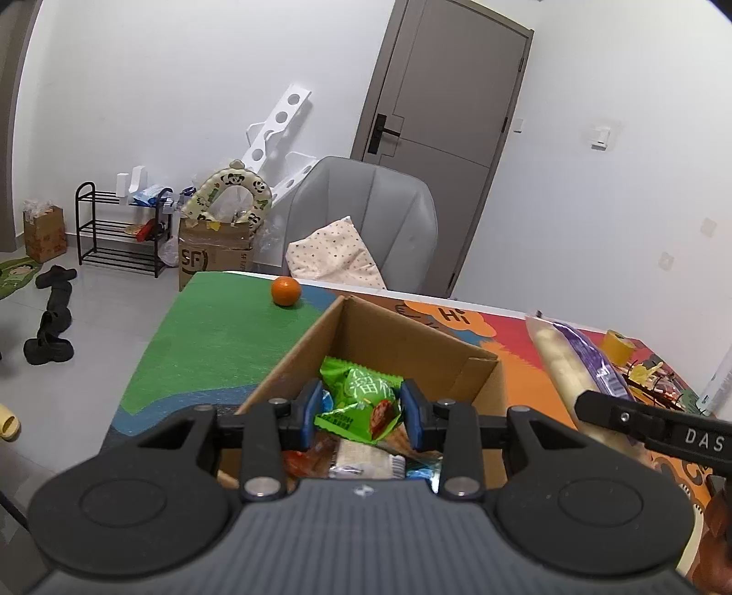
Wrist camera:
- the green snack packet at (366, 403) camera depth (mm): 139
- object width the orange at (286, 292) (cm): 4
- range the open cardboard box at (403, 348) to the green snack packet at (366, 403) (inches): 7
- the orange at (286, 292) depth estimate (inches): 18
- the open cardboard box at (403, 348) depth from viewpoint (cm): 30
